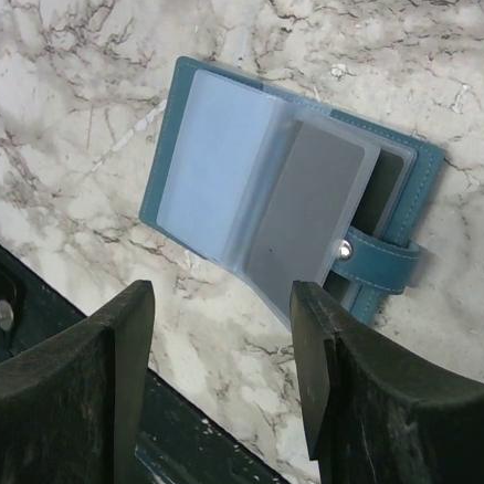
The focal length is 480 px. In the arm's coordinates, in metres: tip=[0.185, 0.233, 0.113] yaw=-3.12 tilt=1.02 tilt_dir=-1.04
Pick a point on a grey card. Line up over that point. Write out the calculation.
Grey card: at (307, 209)
Spot straight below the gripper: (330, 268)
Error right in the picture ≈ -0.016 m
Error up in the picture ≈ 0.025 m
Picture right, in the arm's axes = (cos(yaw), sin(yaw)) = (cos(-3.12), sin(-3.12)) = (-1.000, -0.022)
Picture up, in the arm's axes = (-sin(yaw), cos(yaw)) = (0.022, -1.000)
Move = error right × picture right + error up × picture up = -0.016 × (-1.000, -0.022) + 0.025 × (0.022, -1.000) = (0.017, -0.025) m
New position = tip + move = (0.185, 0.233) + (0.017, -0.025) = (0.202, 0.208) m
Distance to move = √(0.017² + (-0.025)²) = 0.030 m
Lined up to begin with (within 0.02 m)? 0.030 ≥ 0.02, so no
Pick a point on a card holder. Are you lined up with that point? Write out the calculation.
Card holder: at (216, 174)
Spot straight below the gripper: (330, 268)
Error right in the picture ≈ -0.075 m
Error up in the picture ≈ 0.045 m
Picture right, in the arm's axes = (cos(yaw), sin(yaw)) = (cos(-3.12), sin(-3.12)) = (-1.000, -0.022)
Picture up, in the arm's axes = (-sin(yaw), cos(yaw)) = (0.022, -1.000)
Move = error right × picture right + error up × picture up = -0.075 × (-1.000, -0.022) + 0.045 × (0.022, -1.000) = (0.076, -0.043) m
New position = tip + move = (0.185, 0.233) + (0.076, -0.043) = (0.261, 0.190) m
Distance to move = √(0.076² + (-0.043)²) = 0.087 m
Lined up (within 0.02 m)? 0.087 ≥ 0.02, so no
